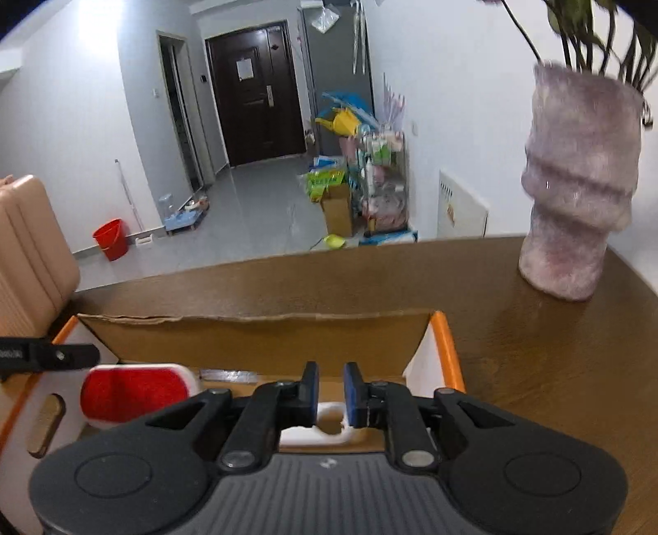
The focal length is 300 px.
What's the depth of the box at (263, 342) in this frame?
21.3 centimeters
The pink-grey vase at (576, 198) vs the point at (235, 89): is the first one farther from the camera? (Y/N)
N
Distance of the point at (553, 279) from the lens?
26.3 centimeters
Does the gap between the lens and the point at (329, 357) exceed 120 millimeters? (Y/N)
Y
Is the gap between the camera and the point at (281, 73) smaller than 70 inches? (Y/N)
N
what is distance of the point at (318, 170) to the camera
243.8 centimeters
